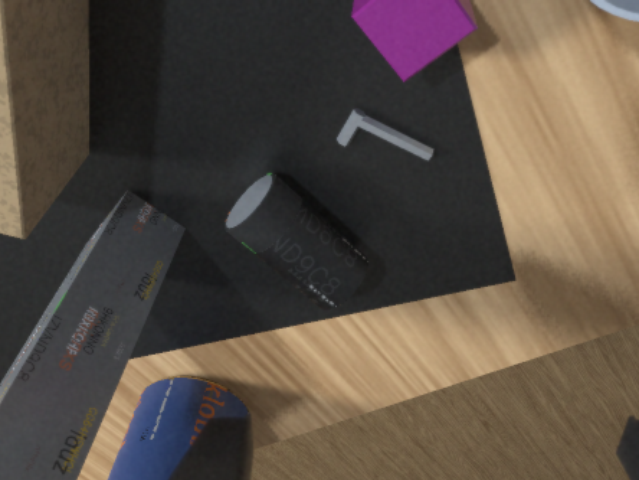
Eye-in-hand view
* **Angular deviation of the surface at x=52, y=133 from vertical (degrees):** 0
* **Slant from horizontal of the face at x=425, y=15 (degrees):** 0
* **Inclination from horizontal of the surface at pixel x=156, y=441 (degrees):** 90
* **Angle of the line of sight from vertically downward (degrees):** 38
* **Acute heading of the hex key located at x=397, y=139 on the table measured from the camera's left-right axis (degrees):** 26
